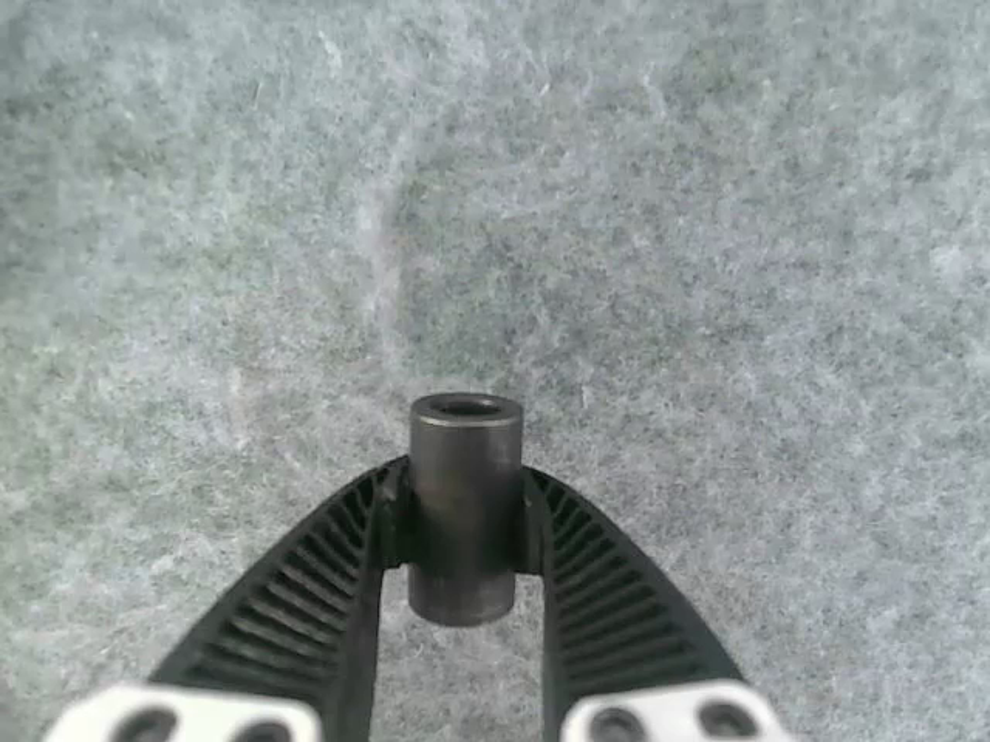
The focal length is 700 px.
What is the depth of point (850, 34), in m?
0.157
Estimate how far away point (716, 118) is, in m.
0.157
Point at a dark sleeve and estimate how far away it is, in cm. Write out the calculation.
Position in the image: (466, 450)
Edge pixels: (464, 393), (464, 626)
Apparent size = 626 - 393 = 233 px
Real size ~ 4.1 cm
Distance from the camera = focal length * real size / apparent size = 700 * 4.1 / 233 = 12.3 cm
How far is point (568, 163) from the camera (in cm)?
15.7
